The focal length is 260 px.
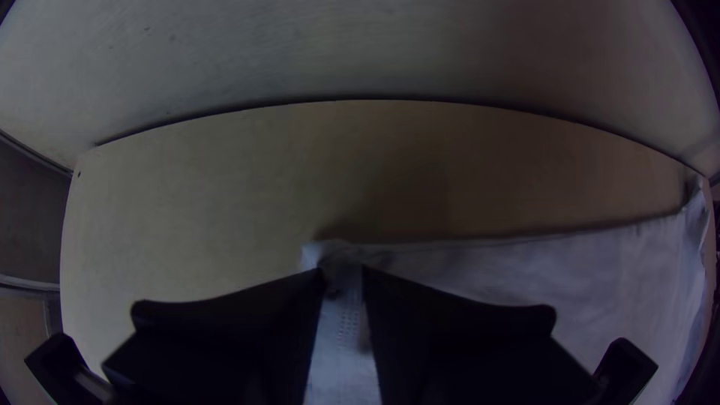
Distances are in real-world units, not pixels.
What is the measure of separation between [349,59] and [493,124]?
0.096 m

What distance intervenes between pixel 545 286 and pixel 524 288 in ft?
0.054

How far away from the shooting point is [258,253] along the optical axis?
0.126 m

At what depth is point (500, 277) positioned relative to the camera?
115 mm

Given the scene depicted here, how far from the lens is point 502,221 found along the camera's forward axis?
121 mm

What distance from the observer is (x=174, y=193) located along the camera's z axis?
0.458ft

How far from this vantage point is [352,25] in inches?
4.35

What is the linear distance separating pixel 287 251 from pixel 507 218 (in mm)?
118

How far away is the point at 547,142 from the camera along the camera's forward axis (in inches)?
5.17

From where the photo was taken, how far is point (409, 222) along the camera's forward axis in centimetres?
12.5

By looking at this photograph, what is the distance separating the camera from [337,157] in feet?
0.446

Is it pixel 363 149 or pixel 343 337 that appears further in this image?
pixel 363 149

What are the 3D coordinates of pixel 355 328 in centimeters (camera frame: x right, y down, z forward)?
(0.5, 5.8, 11.2)

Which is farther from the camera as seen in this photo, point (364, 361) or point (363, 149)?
point (363, 149)

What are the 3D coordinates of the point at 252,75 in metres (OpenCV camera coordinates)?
(-0.059, -0.084, 0.145)

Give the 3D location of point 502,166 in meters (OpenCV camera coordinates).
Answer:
(0.092, -0.023, 0.129)

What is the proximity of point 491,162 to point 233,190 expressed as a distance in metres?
0.147

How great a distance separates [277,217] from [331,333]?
2.51 inches

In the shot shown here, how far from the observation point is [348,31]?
115 millimetres

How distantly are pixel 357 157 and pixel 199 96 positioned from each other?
12.8 cm
